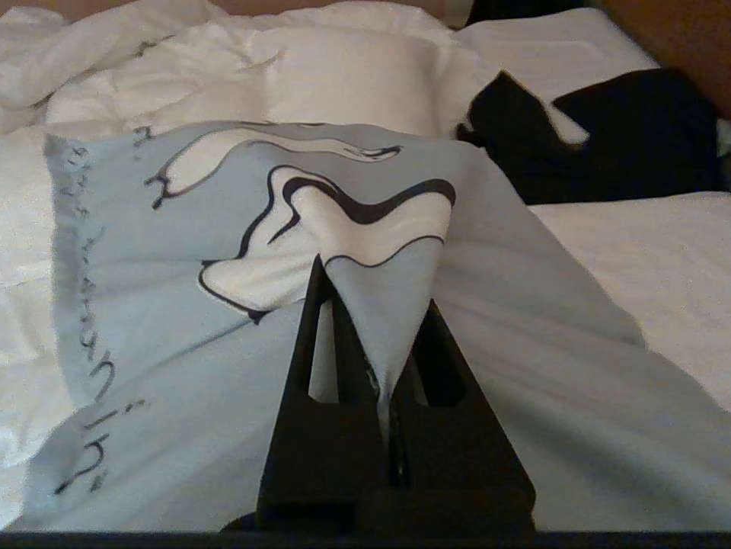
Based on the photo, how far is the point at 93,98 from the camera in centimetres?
119.4

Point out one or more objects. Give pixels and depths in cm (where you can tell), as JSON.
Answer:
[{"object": "penguin pillow", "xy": [159, 305]}, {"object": "dark cloth", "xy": [631, 144], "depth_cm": 96.1}]

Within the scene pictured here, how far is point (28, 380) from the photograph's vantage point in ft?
2.450

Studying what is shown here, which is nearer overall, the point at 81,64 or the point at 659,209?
the point at 659,209

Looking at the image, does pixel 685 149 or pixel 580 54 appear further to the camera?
pixel 580 54

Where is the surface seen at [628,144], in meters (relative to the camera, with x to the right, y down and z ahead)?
(0.490, -0.243, 0.963)

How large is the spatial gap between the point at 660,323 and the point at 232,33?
110.9cm

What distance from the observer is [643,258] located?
0.736 metres

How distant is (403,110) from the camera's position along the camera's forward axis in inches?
38.61

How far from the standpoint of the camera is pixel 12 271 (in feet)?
2.911

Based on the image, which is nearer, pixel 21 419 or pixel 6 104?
pixel 21 419

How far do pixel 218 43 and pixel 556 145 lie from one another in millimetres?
840

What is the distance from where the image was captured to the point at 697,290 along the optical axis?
0.691 metres

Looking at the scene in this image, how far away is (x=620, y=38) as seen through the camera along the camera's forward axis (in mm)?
1269

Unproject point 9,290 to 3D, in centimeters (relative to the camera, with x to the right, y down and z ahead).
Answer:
(-68.0, 3.0, 88.9)

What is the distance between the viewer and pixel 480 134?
1.037 metres

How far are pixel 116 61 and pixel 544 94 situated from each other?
1.076m

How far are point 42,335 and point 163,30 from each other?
960 millimetres
